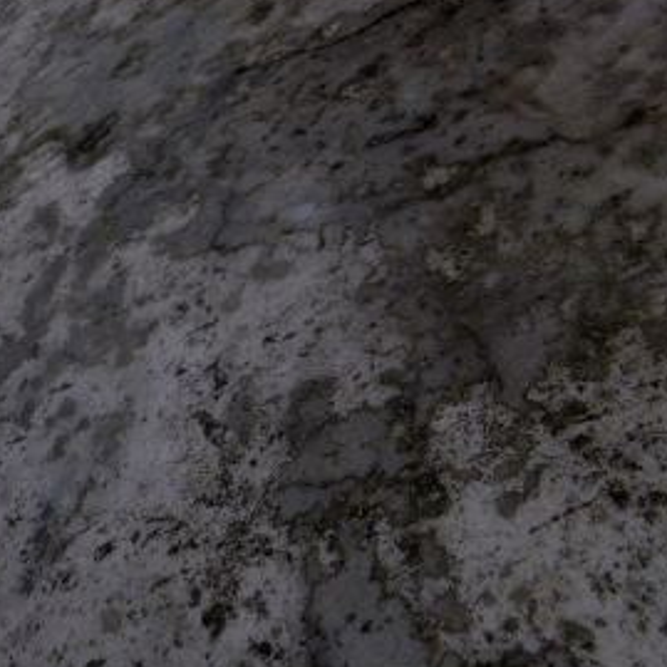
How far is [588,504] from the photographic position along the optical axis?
1.51 metres

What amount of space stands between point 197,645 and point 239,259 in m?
1.13

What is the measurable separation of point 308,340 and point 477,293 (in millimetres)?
486

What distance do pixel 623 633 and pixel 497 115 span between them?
1.47m

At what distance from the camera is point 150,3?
4.65 metres

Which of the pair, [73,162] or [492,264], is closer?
[492,264]

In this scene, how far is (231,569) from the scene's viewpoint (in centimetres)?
190

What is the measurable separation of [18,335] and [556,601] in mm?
2178

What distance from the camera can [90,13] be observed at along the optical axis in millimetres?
5117

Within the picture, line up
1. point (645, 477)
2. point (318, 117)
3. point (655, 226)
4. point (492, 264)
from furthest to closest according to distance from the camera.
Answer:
point (318, 117), point (492, 264), point (655, 226), point (645, 477)

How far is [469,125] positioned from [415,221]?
1.28ft

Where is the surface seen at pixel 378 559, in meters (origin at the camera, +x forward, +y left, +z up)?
(1.70, -0.10, -0.42)

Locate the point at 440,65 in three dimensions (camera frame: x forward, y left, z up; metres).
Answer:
(2.62, -0.37, 0.94)

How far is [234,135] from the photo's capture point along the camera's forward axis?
3.09m

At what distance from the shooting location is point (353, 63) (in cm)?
295

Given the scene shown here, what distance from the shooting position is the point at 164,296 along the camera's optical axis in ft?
8.75

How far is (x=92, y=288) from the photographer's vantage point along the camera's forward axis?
2931 millimetres

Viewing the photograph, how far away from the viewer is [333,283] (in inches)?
88.8

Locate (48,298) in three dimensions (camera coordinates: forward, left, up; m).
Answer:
(3.05, 1.00, 0.16)

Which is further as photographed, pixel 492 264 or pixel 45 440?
pixel 45 440

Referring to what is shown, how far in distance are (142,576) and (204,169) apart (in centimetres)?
154

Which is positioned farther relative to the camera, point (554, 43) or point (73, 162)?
point (73, 162)

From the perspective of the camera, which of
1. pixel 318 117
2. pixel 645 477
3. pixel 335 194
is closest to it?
pixel 645 477
